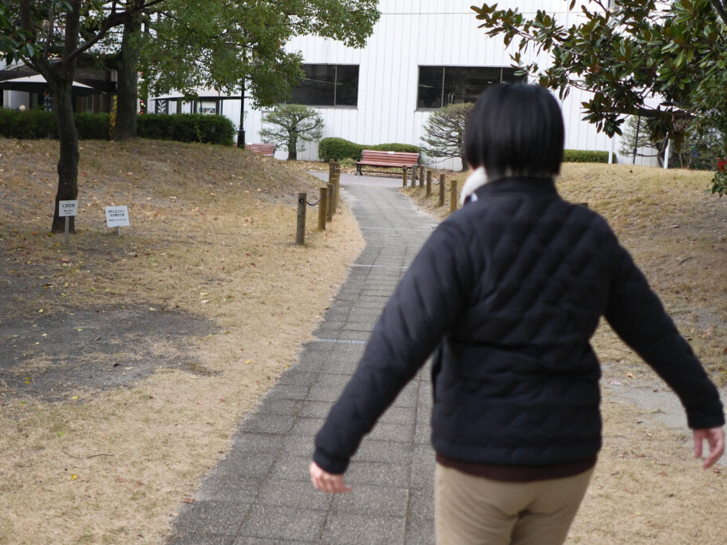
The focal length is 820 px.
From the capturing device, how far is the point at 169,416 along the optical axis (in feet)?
17.4

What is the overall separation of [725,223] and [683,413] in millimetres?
8220

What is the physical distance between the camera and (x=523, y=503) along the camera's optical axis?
75.4 inches

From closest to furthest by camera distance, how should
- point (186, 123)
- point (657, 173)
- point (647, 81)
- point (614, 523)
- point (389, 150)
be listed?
point (614, 523) < point (647, 81) < point (657, 173) < point (186, 123) < point (389, 150)

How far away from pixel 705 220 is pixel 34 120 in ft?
48.5

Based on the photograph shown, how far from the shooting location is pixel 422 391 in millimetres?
6102

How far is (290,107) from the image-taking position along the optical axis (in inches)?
1335

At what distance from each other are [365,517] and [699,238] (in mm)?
9568

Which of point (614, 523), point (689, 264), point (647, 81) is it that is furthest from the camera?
point (689, 264)

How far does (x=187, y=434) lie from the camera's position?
196 inches

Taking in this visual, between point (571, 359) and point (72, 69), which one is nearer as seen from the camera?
point (571, 359)

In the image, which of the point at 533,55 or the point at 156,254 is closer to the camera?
the point at 156,254

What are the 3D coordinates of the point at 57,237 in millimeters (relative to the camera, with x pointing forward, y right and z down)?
(11792, -4411, -507)

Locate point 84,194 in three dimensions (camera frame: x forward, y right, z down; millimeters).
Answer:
(15714, -5370, -1504)

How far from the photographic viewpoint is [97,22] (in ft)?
44.2

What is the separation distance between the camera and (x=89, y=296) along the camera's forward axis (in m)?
8.77

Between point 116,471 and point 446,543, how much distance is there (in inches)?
111

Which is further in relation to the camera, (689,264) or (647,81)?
(689,264)

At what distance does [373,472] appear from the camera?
4.50 m

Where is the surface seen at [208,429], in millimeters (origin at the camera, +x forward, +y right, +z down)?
(5086, -962, 977)

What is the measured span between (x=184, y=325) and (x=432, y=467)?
12.8ft

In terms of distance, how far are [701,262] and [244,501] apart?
7953 millimetres

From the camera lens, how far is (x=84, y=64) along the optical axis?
21.5m
